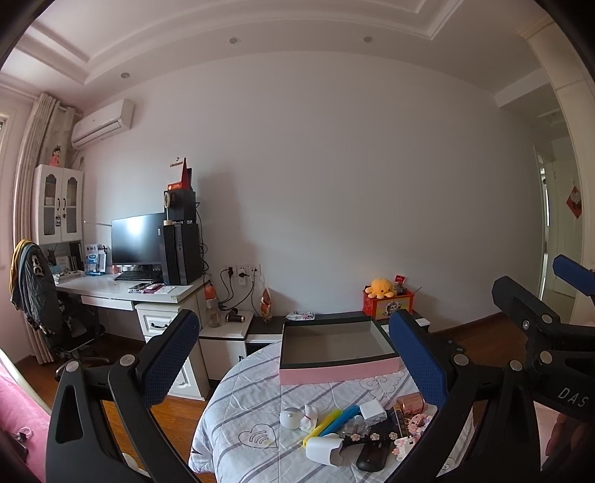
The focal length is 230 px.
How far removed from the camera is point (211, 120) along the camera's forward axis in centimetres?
150.4

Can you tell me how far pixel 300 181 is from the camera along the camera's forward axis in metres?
1.541

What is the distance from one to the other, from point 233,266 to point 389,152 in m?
1.434

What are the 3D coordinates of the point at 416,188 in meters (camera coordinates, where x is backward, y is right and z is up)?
(-1.548, 0.960, 0.434)

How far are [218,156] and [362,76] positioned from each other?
1370mm

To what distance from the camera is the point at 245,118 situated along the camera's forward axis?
1507mm

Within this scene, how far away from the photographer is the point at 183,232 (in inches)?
48.76

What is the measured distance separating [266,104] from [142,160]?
3.623 ft

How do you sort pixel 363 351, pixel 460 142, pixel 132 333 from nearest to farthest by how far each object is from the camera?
1. pixel 363 351
2. pixel 460 142
3. pixel 132 333

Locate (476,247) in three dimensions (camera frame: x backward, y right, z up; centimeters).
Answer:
(-158.1, 166.1, -2.3)

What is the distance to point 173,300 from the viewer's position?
3.412ft

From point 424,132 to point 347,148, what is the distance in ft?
2.448

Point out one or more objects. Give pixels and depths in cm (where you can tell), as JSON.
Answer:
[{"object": "round table", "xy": [238, 416], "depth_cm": 33.6}, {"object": "yellow bar", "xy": [323, 426], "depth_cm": 29.3}, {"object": "shallow rectangular tray", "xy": [336, 373], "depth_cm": 44.3}, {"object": "glossy black oval remote", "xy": [373, 457]}, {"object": "white square block", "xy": [372, 410], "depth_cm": 31.0}]

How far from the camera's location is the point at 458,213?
61.45 inches

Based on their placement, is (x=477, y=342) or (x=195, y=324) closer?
(x=195, y=324)

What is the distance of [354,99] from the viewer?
4.913 ft

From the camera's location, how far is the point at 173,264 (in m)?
1.229

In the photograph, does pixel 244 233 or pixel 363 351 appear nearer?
pixel 363 351
